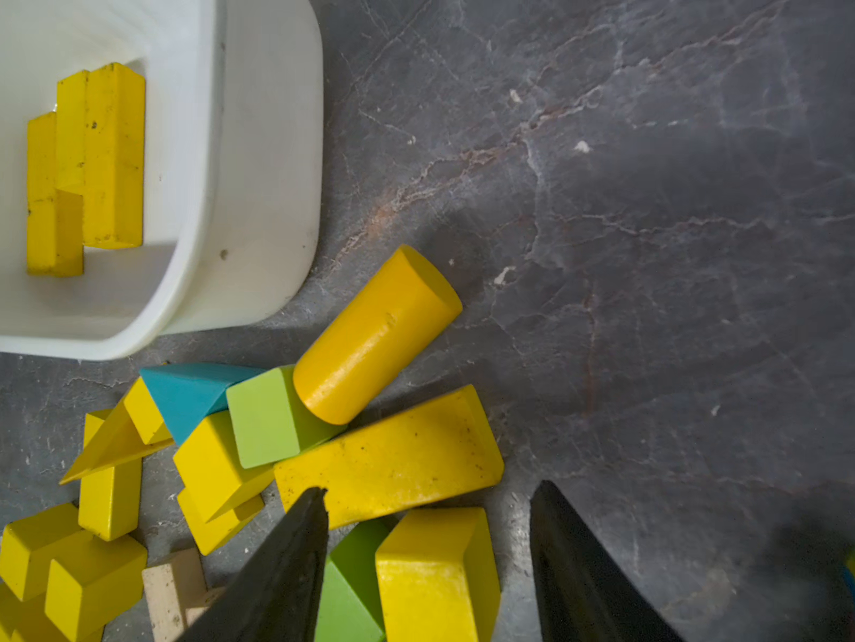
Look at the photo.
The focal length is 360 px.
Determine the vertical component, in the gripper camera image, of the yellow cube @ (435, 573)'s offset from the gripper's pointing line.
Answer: 2.4 centimeters down relative to the gripper axis.
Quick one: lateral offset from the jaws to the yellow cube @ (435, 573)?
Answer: Around 0.3 centimeters to the right.
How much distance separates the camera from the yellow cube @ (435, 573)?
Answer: The yellow cube @ (435, 573) sits about 10.5 centimeters away.
